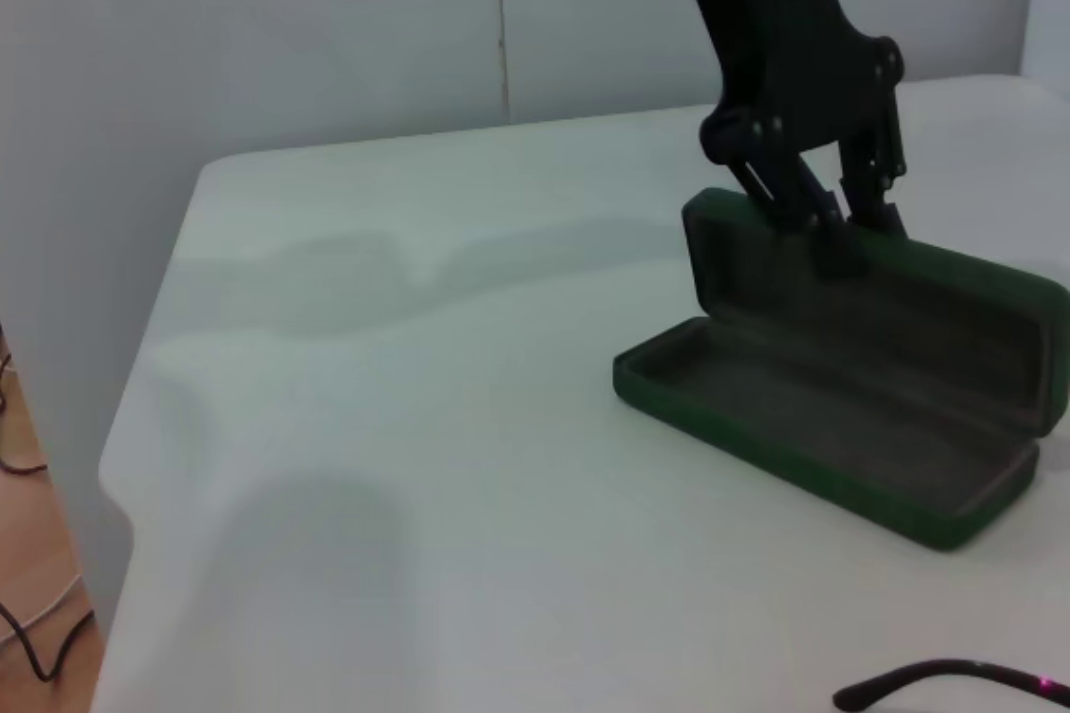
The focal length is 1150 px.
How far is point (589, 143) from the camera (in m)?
0.819
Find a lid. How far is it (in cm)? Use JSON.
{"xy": [941, 327], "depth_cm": 46.9}
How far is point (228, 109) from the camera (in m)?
0.846
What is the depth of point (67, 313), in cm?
89.6
